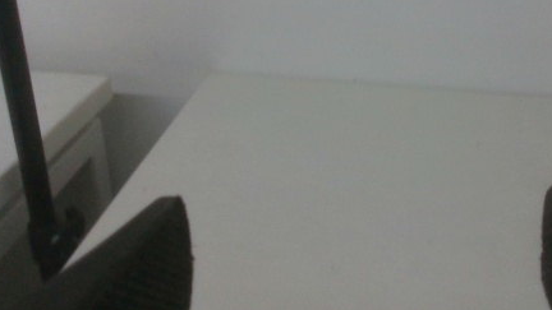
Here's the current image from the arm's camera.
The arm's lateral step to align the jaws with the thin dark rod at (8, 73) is 24.2 cm left.
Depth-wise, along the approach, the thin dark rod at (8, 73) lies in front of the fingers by 28.0 cm.
